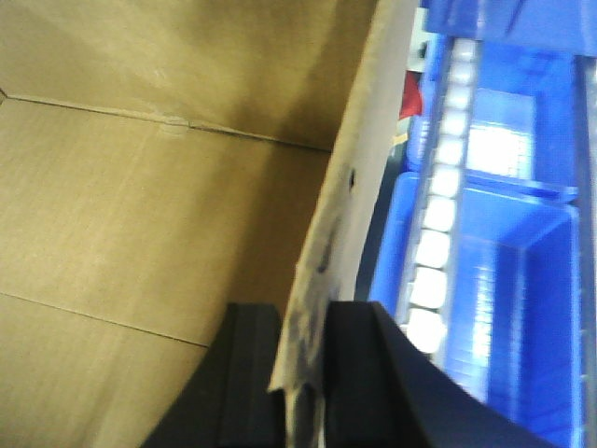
[INFO] the surface at [487, 224] → the surface at [137, 156] length (centimeters): 75.8
[INFO] the surface at [551, 259] → the surface at [398, 348] length (centimeters): 91.3
[INFO] the surface at [189, 196] → the surface at [359, 21] length (centimeters): 17.3
[INFO] measured depth of the surface at [551, 259] (centimeters): 87.6
[INFO] range offset the surface at [487, 224] behind the surface at [398, 348] (centimeters): 82.7
[INFO] depth at the surface at [189, 196] (centimeters): 32.7
[INFO] farther one between the surface at [137, 156] and the surface at [293, 393]: surface at [137, 156]
